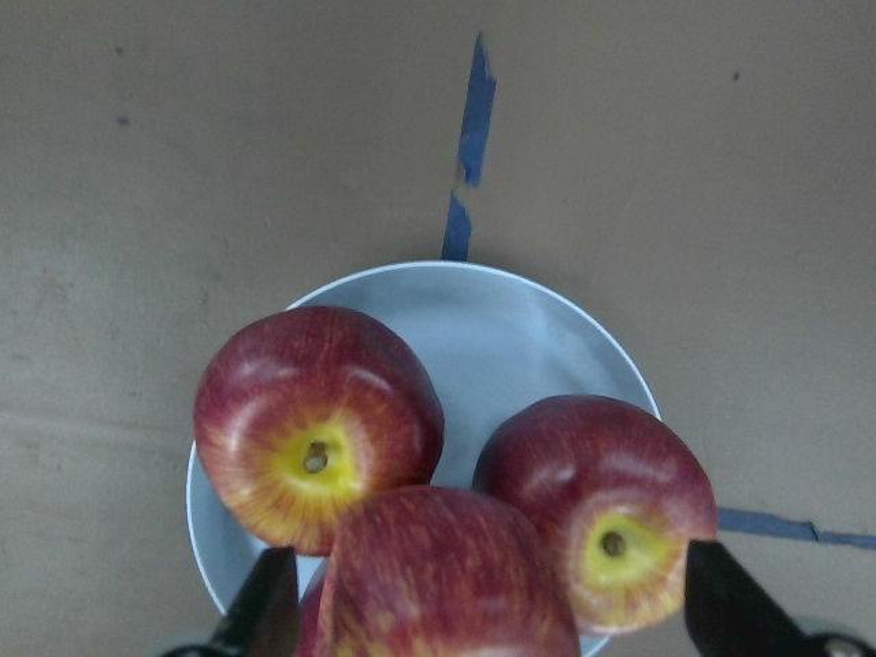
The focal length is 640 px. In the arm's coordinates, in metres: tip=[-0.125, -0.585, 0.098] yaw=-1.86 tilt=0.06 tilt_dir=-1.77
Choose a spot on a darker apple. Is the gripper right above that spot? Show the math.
Darker apple: pixel (318, 409)
Where the gripper would land: (488, 559)
Offset right in the picture ≈ -0.045 m
Offset up in the picture ≈ 0.035 m
Picture right, in the arm's axes = (cos(yaw), sin(yaw)) = (cos(-1.86), sin(-1.86)) = (-0.285, -0.958)
Picture up, in the arm's axes = (-sin(yaw), cos(yaw)) = (0.958, -0.285)
Move = offset right × picture right + offset up × picture up = -0.045 × (-0.285, -0.958) + 0.035 × (0.958, -0.285) = (0.046, 0.033) m
New position = tip + move = (-0.125, -0.585) + (0.046, 0.033) = (-0.079, -0.552) m
Length of the move = √(0.046² + 0.033²) = 0.057 m
Lined up (within 0.02 m)? 0.057 ≥ 0.02, so no
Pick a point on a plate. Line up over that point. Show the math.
Plate: pixel (503, 342)
Where the gripper would land: (488, 559)
Offset right in the picture ≈ 0.017 m
Offset up in the picture ≈ 0.045 m
Picture right, in the arm's axes = (cos(yaw), sin(yaw)) = (cos(-1.86), sin(-1.86)) = (-0.285, -0.958)
Picture up, in the arm's axes = (-sin(yaw), cos(yaw)) = (0.958, -0.285)
Move = offset right × picture right + offset up × picture up = 0.017 × (-0.285, -0.958) + 0.045 × (0.958, -0.285) = (0.038, -0.029) m
New position = tip + move = (-0.125, -0.585) + (0.038, -0.029) = (-0.087, -0.614) m
Length of the move = √(0.038² + (-0.029)²) = 0.048 m
Lined up already (within 0.02 m)? 0.048 ≥ 0.02, so no
